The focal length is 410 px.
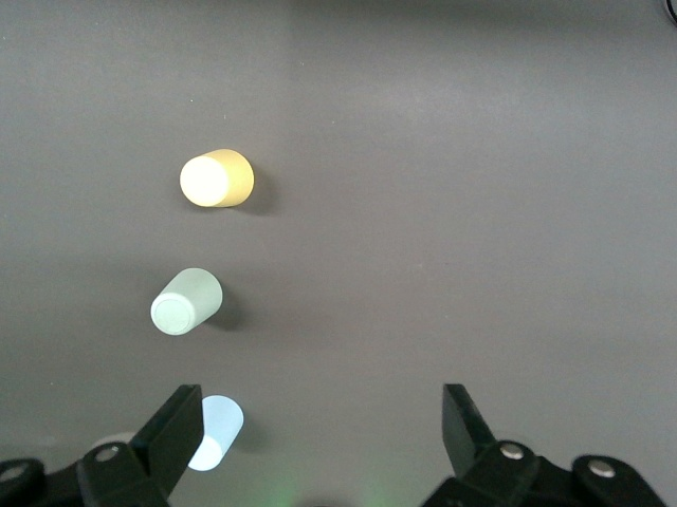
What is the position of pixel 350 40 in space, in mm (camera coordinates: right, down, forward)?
(12, -267, 506)

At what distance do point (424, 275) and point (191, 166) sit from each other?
1.097 feet

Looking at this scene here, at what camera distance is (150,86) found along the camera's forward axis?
20.47 inches

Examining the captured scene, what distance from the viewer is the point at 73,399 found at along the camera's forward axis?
2.059 ft

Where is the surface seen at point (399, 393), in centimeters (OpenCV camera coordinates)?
(8.8, 21.1, 62.2)

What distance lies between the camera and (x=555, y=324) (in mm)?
593

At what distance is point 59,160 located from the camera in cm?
54.2

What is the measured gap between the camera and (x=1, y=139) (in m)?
0.537

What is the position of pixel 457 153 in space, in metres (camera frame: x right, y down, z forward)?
(0.153, -0.134, 0.537)

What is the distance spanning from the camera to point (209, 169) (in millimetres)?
461

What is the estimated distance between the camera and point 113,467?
0.100 m

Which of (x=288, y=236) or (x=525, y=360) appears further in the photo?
(x=525, y=360)

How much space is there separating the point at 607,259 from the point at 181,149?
1.980 feet

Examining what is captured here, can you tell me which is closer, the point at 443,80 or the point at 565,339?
the point at 443,80

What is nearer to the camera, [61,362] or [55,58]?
[55,58]

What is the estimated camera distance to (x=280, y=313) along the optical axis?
59.2 centimetres

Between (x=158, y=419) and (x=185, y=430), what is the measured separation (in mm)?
16

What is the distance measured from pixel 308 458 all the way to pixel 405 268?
0.347 m

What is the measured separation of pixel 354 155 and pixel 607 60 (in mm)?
338

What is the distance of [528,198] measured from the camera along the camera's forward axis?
550 millimetres
